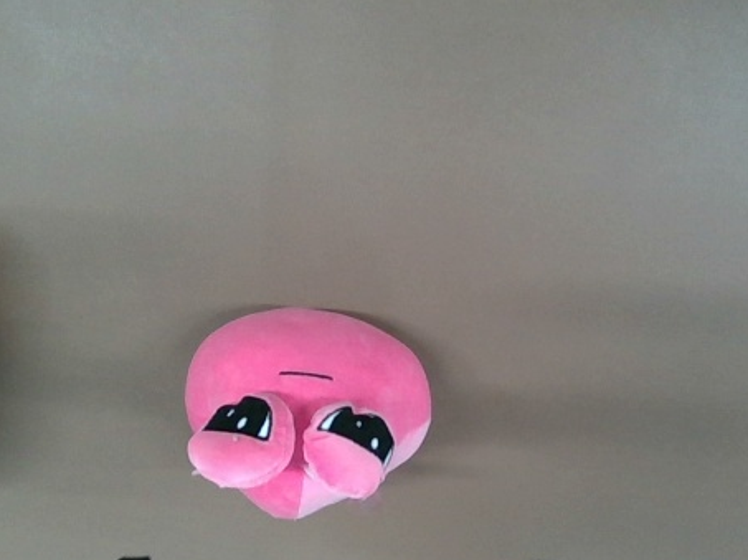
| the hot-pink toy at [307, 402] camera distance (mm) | 400 |
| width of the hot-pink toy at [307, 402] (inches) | 7 |
